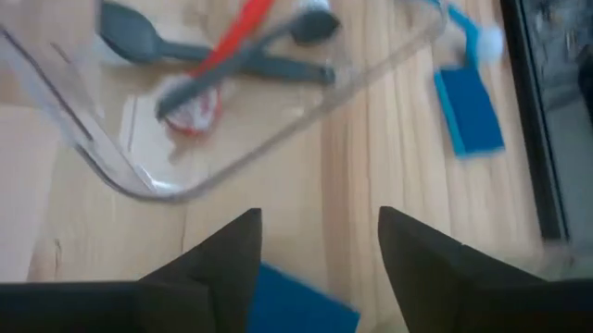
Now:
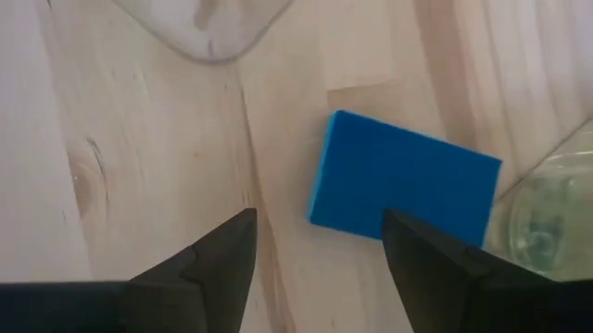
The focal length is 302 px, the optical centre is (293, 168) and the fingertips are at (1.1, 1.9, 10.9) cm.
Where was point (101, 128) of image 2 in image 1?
[69, 231]
